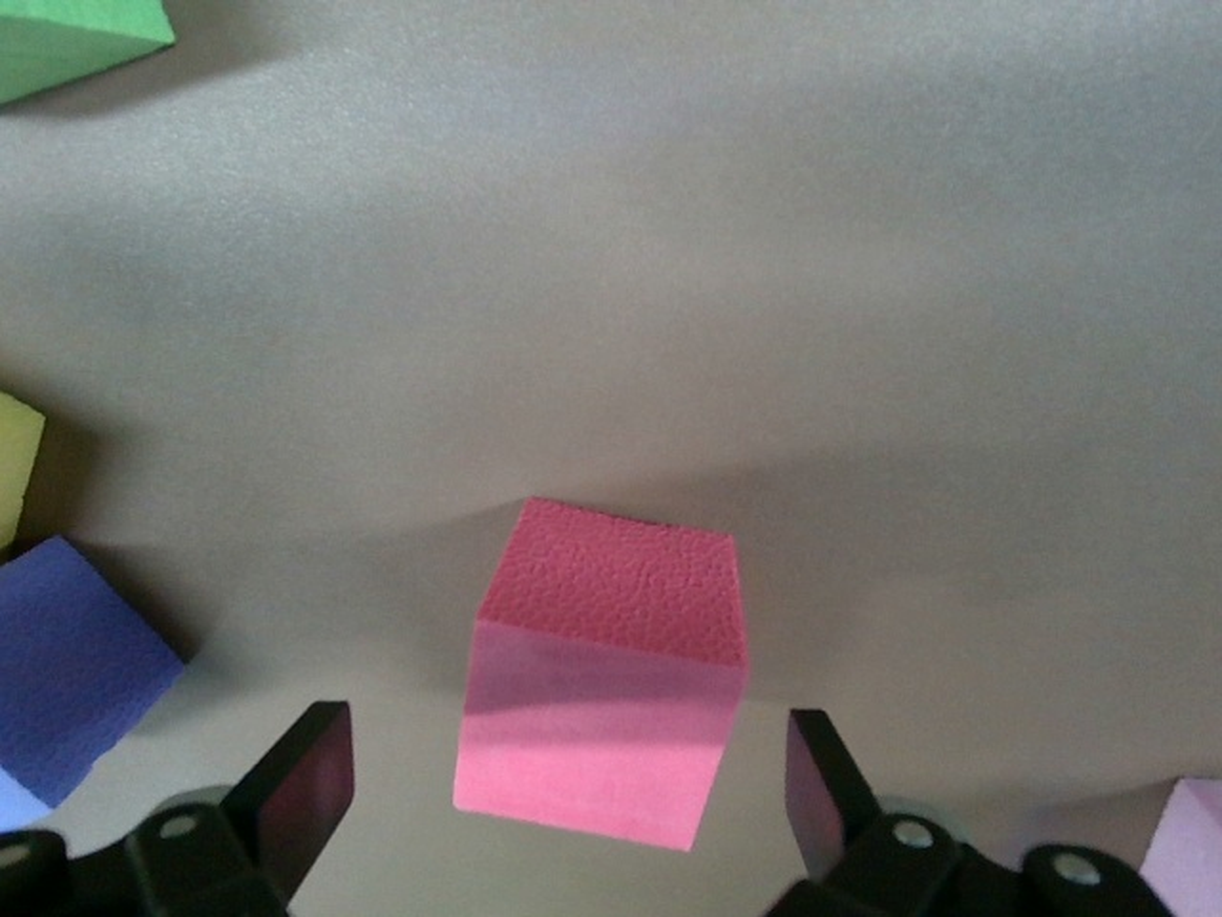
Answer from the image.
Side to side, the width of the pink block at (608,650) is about 6.0 cm.
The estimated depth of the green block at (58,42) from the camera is 14.9 cm.
